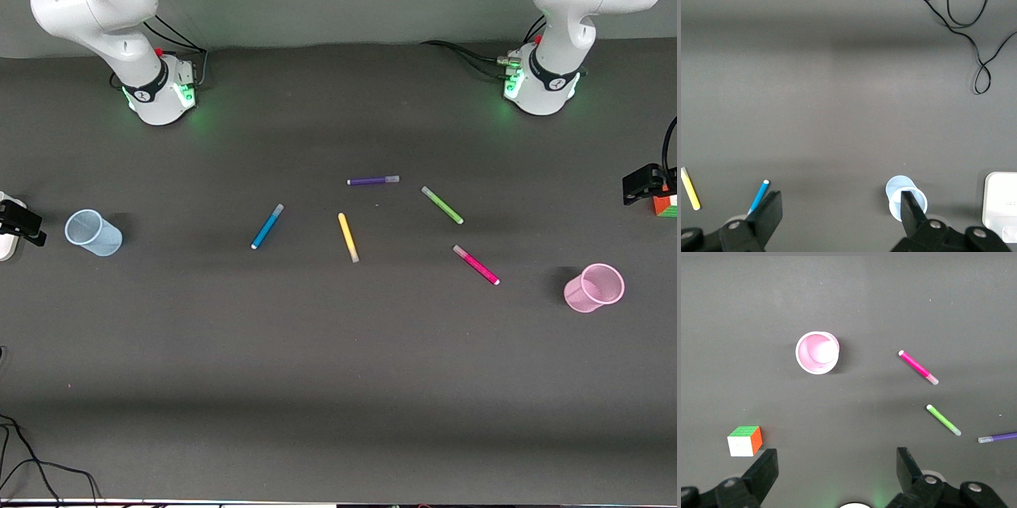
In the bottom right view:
In which lateral direction, left or right, does the pink cup located at (818, 352) sit relative to the gripper? Reply in plain English.
=> Left, no doubt.
Looking at this wrist-camera photo, should the end effector go up or down to be pointed right at the pink cup located at (818, 352)? Reply in plain English.
=> Should be up.
How far forward along the tool axis does the pink cup located at (818, 352) sit relative to the gripper's fingertips? (Unit: inches) No need to be exact. Reply in plain English.
=> Roughly 14 in.
